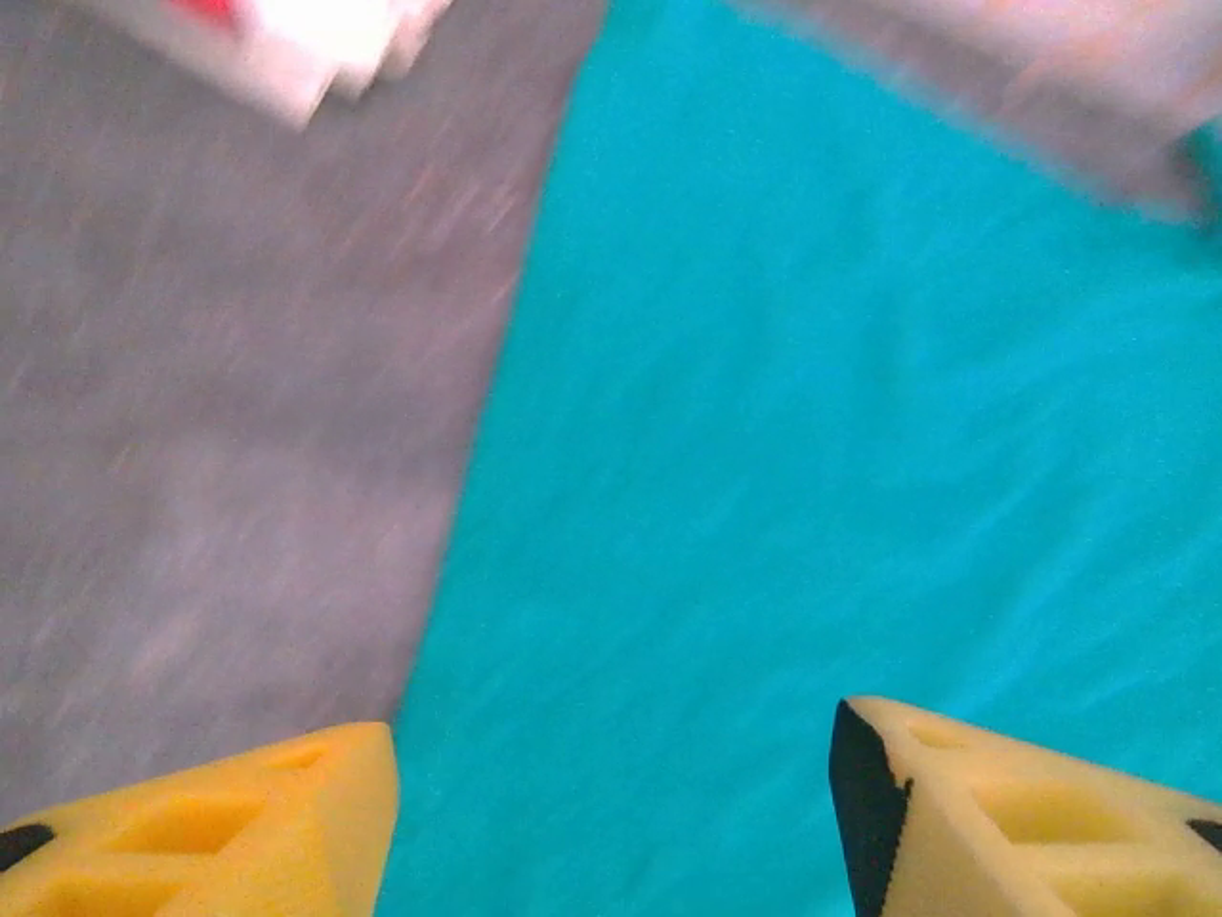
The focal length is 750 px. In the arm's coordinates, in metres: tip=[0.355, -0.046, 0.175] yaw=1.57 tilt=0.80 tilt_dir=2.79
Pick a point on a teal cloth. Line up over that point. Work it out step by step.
Teal cloth: pixel (854, 409)
Where the gripper would land: (456, 705)
Error right in the picture ≈ 0.158 m
Error up in the picture ≈ 0.114 m
Picture right, in the arm's axes = (cos(yaw), sin(yaw)) = (cos(1.57), sin(1.57)) = (0.001, 1.000)
Picture up, in the arm's axes = (-sin(yaw), cos(yaw)) = (-1.000, 0.001)
Move = error right * picture right + error up * picture up = 0.158 * (0.001, 1.000) + 0.114 * (-1.000, 0.001) = (-0.114, 0.158) m
Goal = tip + move = (0.355, -0.046) + (-0.114, 0.158) = (0.241, 0.112) m
Distance to move = sqrt((-0.114)^2 + 0.158^2) = 0.195 m
Lined up before the move (within 0.02 m)? 0.195 >= 0.02, so no
